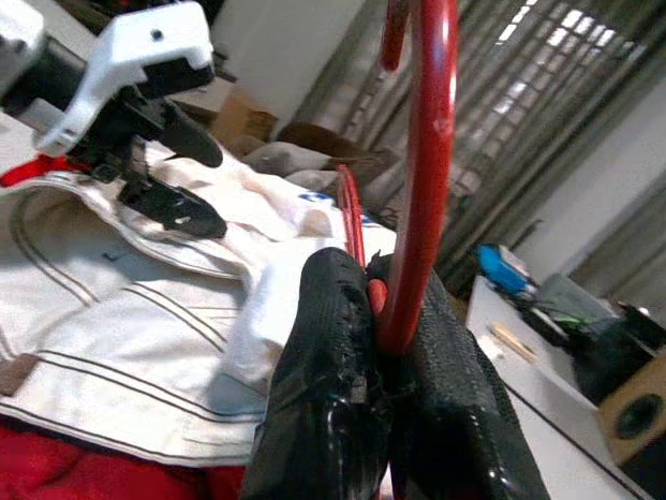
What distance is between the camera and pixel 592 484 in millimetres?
687

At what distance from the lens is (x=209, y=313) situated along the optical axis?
0.894ft

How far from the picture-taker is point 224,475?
0.231 m

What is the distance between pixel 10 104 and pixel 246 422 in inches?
8.22

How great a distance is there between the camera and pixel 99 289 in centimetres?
28.1

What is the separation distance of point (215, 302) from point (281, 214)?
0.453 ft

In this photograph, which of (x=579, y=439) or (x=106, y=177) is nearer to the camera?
(x=106, y=177)

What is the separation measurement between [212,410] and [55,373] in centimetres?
8.3

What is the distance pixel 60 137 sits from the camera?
222 millimetres

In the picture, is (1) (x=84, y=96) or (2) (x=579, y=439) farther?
(2) (x=579, y=439)

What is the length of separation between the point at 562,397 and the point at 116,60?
1026mm

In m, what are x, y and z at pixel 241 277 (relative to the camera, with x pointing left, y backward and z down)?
(0.061, -0.287, 0.018)

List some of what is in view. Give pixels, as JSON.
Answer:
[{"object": "red bar", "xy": [423, 151]}]

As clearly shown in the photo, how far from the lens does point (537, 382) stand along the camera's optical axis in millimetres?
921

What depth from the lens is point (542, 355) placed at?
3.619ft

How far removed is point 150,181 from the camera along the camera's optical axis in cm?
26.2

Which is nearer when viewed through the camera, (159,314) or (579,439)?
(159,314)

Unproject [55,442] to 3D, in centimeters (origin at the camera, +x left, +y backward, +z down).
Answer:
(13.6, -21.4, 9.4)
